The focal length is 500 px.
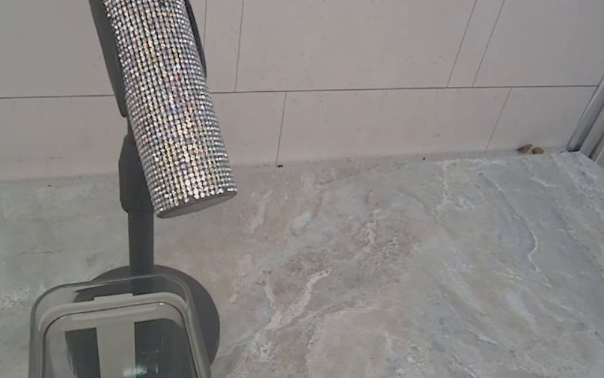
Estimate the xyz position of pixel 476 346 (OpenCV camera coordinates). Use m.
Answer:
(0.132, 0.116, 0.398)

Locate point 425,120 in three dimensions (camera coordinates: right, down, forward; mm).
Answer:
(146, -74, 639)

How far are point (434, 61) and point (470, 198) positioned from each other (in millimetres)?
152

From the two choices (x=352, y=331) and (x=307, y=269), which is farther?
(x=307, y=269)

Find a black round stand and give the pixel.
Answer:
(206, 314)

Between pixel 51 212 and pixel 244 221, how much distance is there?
176mm

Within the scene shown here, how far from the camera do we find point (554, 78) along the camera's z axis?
0.68 metres

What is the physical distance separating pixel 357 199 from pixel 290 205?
0.242ft

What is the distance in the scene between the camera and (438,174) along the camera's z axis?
1.962 feet

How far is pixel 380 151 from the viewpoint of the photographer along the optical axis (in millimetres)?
642

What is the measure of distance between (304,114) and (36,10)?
11.15 inches

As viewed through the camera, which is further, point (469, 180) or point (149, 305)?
point (469, 180)

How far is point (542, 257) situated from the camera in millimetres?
506

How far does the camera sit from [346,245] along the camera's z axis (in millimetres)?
468

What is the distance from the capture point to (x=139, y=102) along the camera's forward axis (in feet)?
0.69

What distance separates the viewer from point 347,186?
0.55m

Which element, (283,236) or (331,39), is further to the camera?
(331,39)

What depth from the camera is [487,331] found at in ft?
1.35
